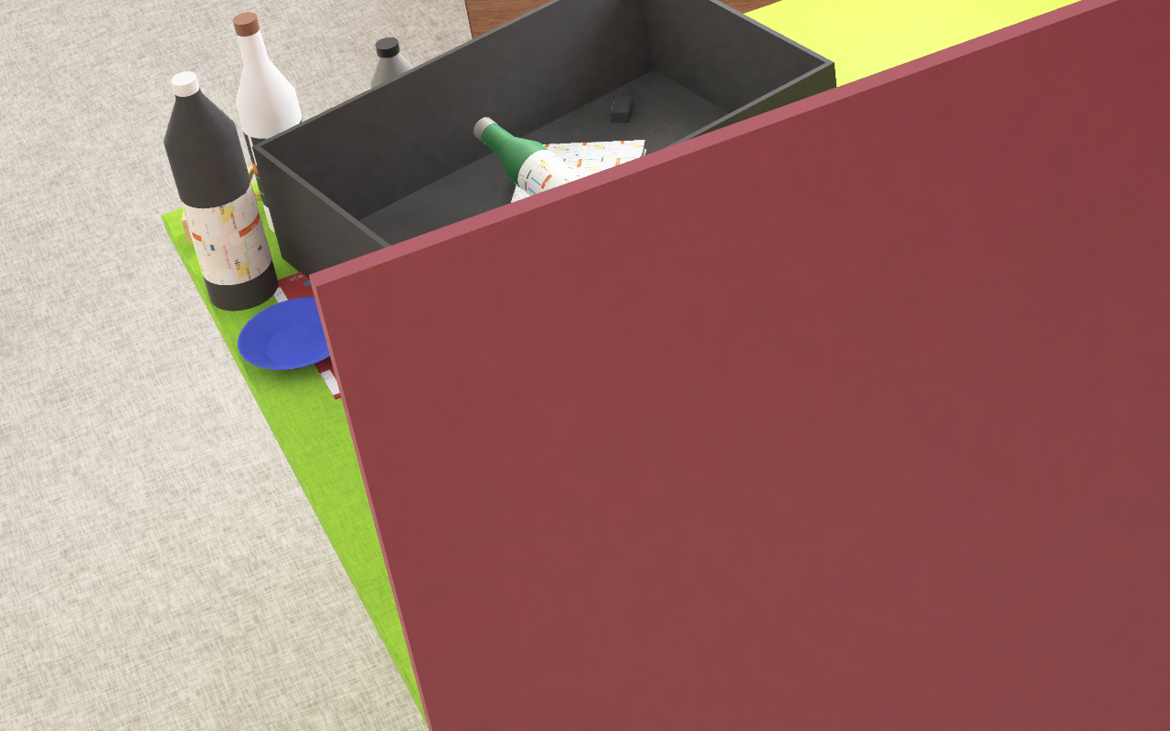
- As seen in the photo, which lies farther from the camera: point (345, 111) or point (655, 263)? Format: JSON
- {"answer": "point (345, 111)"}
- What depth would a depth sensor at the camera report for point (592, 130), in m? Format: JSON
- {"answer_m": 3.29}
- At what distance from the camera does point (670, 131) appear, in m? Format: JSON
- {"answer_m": 3.26}
- Need depth of the plate @ (284, 336) from the camera. (Unit: m) Format: JSON
- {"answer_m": 3.02}
- how far away is point (532, 663) from point (182, 96)
(Unit: m) Format: JSON
- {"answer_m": 0.91}
- What distance separates the bottle @ (218, 200) from the camera, in m? Format: JSON
- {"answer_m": 2.99}
- Which is at a greater distance from the camera, point (532, 663) or point (182, 96)? Format: JSON
- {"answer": "point (182, 96)"}
- What's the depth to point (622, 71), in m? Format: JSON
- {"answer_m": 3.36}
